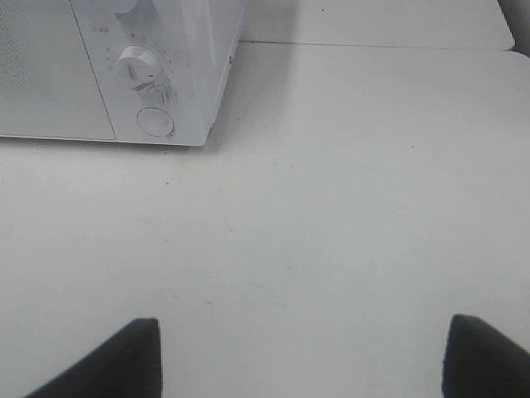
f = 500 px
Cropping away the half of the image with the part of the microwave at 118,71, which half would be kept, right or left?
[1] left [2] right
2
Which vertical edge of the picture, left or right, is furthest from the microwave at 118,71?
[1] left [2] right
2
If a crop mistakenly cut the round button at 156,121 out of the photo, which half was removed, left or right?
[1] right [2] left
2
